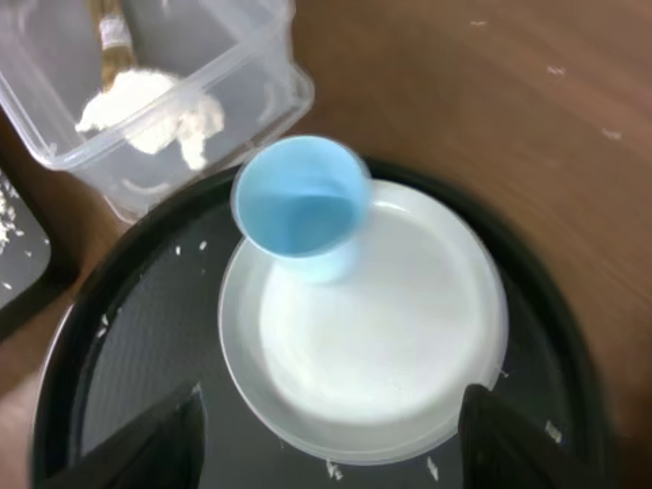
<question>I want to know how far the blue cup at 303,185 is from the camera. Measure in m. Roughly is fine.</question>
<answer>Its depth is about 0.29 m.</answer>
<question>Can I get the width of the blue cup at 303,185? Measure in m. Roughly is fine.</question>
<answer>Something like 0.08 m.</answer>
